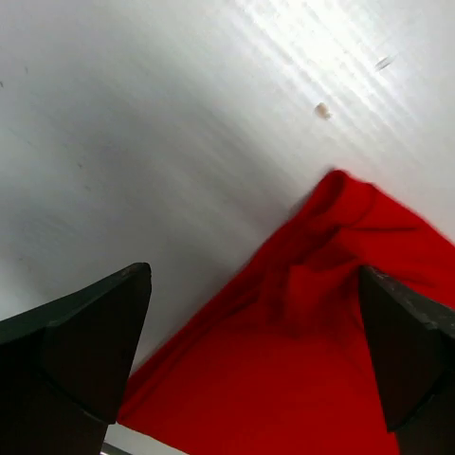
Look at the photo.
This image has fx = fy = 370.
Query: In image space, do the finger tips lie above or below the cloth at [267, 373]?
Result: In the picture, the finger tips are above the cloth at [267, 373].
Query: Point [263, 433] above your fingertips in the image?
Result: No.
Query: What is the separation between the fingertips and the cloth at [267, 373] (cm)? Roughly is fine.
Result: Around 7 cm, I'd say.
